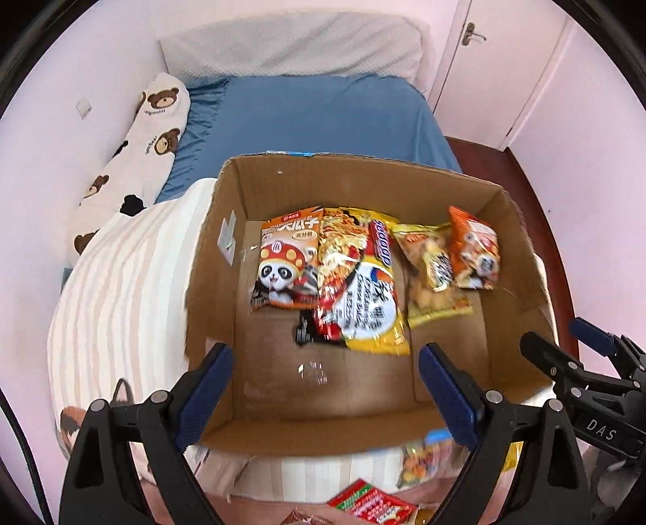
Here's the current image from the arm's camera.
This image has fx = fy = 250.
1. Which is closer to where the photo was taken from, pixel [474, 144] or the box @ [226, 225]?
The box @ [226, 225]
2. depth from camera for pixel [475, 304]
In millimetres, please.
298 mm
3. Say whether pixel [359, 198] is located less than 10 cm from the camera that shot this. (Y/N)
N
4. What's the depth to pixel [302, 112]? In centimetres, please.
93.9 cm
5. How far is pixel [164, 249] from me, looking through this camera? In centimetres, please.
27.6 cm
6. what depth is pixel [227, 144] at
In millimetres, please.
865 mm
